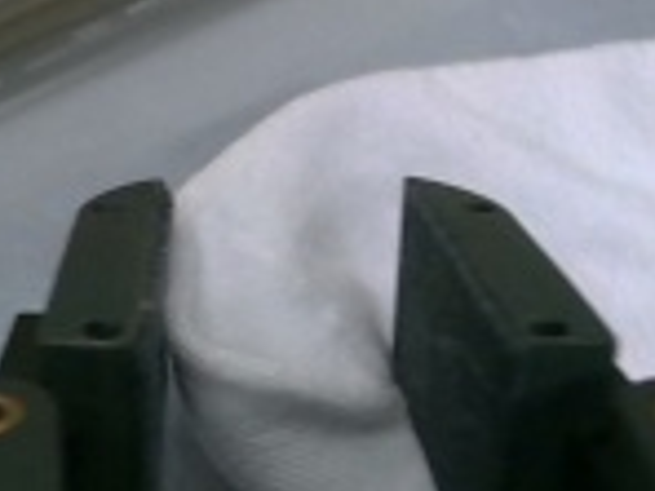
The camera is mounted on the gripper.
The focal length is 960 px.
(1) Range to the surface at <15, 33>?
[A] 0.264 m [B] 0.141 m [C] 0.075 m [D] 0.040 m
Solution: [B]
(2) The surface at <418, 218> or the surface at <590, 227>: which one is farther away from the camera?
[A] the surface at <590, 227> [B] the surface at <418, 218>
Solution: [A]
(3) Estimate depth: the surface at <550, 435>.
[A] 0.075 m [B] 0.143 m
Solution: [A]
